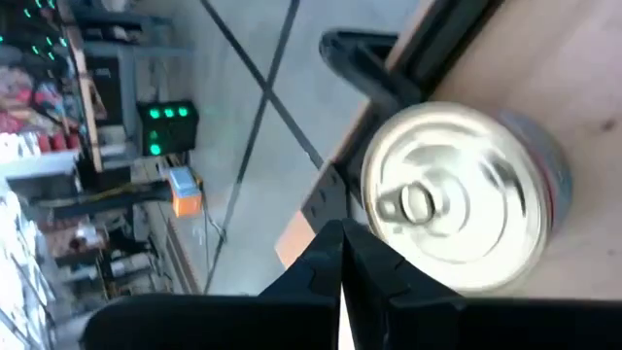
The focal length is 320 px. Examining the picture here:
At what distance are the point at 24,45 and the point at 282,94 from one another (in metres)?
2.462

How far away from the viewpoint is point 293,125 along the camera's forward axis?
1587mm

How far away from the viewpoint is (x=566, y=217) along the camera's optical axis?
0.134 metres

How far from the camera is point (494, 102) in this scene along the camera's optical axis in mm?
147

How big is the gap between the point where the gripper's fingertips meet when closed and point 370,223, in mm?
65

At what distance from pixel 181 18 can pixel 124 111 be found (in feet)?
2.933

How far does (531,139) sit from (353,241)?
0.272ft

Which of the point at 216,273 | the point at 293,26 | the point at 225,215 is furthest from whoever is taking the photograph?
the point at 216,273

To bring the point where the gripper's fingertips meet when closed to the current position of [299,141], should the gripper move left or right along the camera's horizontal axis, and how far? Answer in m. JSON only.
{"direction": "left", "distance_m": 0.079}

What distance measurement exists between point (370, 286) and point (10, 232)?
5.164 m

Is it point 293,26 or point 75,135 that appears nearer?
point 293,26

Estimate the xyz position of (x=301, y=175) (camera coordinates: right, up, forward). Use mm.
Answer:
(-61, 13, 1612)

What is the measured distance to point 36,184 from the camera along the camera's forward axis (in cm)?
273.4

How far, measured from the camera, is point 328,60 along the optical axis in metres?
0.173

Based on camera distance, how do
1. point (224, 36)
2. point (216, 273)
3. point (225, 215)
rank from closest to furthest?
point (224, 36), point (225, 215), point (216, 273)

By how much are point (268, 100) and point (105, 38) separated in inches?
68.20

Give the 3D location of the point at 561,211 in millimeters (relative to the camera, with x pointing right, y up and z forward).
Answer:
(93, -13, 117)

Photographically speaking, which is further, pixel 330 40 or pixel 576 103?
pixel 330 40

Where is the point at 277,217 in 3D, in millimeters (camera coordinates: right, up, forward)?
(-219, -238, 1910)

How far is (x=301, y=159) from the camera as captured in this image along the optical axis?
5.193ft

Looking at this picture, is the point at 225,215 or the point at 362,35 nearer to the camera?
the point at 362,35

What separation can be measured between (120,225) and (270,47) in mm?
3929

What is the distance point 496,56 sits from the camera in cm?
14.1

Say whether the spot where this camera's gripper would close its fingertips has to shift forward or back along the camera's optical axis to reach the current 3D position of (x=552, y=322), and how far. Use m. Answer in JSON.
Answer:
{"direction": "back", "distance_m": 0.074}

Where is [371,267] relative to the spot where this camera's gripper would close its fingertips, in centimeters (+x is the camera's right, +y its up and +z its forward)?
(0.3, -0.2, -3.7)

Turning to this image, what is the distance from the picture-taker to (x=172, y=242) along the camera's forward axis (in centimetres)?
421.3

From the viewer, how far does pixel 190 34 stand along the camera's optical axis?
7.973 ft
